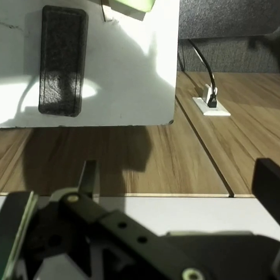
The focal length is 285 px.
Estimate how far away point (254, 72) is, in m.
1.300
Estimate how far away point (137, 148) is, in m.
0.684
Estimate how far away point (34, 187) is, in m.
0.555
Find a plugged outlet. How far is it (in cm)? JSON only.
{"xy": [211, 105], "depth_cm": 91.3}
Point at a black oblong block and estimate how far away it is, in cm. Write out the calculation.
Position in the image: (62, 58)
Endpoints: (40, 60), (85, 62)
Size in pixels = √((85 − 40)² + (62 − 60)²) = 45 px
True size ≈ 5.6 cm
Distance = focal length × true size ÷ size in pixels = 285 × 5.6 ÷ 45 = 35.5 cm
